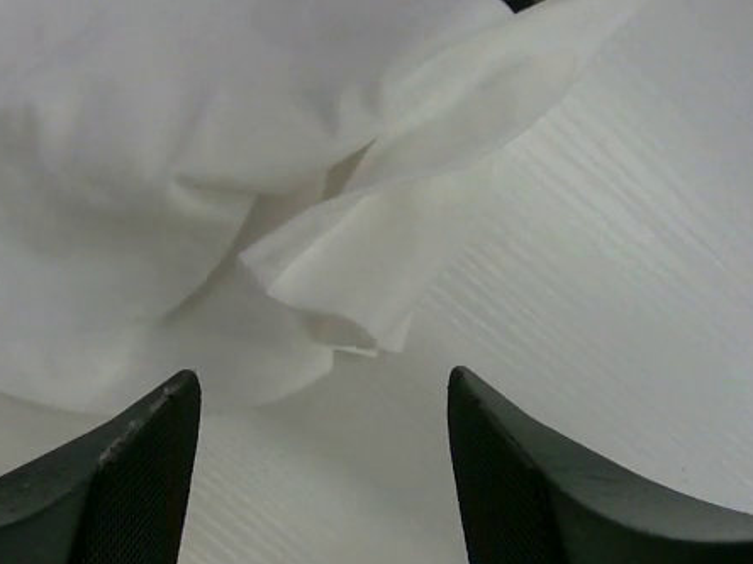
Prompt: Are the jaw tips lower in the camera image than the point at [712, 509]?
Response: no

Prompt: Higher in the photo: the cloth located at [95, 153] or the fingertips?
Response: the cloth located at [95, 153]

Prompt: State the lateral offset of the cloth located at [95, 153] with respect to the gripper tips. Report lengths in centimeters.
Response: left 7.9

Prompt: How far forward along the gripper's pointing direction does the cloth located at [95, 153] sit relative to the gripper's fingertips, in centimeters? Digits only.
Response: 10.8

